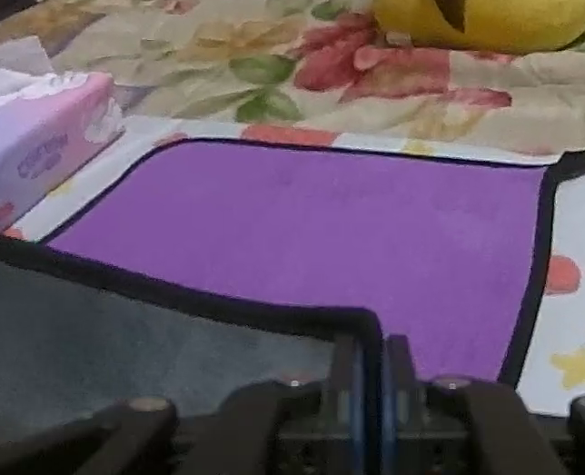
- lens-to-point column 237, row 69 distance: 67.2cm.
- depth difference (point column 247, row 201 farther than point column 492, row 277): 9.6cm.
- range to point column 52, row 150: 47.4cm.
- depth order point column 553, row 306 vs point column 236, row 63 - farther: Point column 236, row 63.
